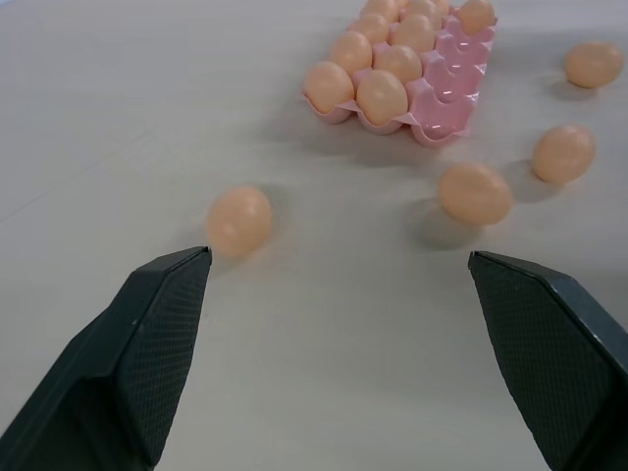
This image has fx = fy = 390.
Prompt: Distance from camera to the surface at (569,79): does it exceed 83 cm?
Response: no

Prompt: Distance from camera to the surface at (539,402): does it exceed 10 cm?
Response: no

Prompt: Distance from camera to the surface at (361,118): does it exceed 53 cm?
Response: no

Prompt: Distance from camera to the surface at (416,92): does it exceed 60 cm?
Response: no

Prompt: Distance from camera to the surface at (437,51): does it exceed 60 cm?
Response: no

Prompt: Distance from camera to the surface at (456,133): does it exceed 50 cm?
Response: no

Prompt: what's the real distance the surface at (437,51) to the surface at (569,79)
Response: 14.2 cm

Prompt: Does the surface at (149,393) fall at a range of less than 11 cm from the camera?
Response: yes

